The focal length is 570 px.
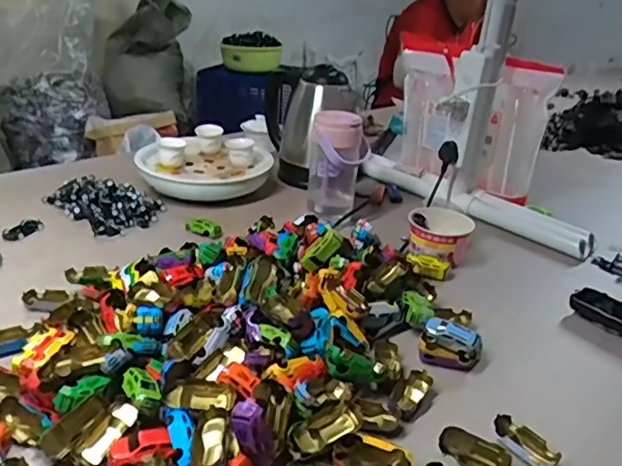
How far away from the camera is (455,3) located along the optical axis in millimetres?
1810

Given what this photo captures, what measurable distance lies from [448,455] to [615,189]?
0.70 metres

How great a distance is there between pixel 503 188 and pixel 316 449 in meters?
0.66

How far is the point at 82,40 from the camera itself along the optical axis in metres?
2.32

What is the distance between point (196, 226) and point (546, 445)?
594mm

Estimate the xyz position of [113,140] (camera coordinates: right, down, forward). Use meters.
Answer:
(-0.733, -0.343, 2.116)

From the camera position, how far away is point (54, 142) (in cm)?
226.5

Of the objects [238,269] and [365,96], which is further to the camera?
[365,96]

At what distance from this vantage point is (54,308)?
2.261 feet

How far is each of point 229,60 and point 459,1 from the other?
99.3cm

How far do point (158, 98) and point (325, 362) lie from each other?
2.15 meters

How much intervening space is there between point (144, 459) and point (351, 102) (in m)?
0.76

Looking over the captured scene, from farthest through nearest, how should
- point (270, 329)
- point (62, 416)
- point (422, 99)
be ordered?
1. point (422, 99)
2. point (270, 329)
3. point (62, 416)

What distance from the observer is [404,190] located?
1092 millimetres

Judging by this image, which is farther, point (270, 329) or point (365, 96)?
point (365, 96)

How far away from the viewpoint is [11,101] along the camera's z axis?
2246mm

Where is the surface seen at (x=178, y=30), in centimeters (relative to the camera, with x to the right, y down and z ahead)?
(-55.0, -83.8, 236.5)

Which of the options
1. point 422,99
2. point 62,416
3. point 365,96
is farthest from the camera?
point 365,96

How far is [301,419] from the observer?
52.8 centimetres

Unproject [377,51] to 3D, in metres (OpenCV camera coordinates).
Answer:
(0.318, -0.869, 2.745)

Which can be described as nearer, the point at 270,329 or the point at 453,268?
the point at 270,329

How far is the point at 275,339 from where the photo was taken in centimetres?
60.4

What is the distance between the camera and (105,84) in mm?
2468
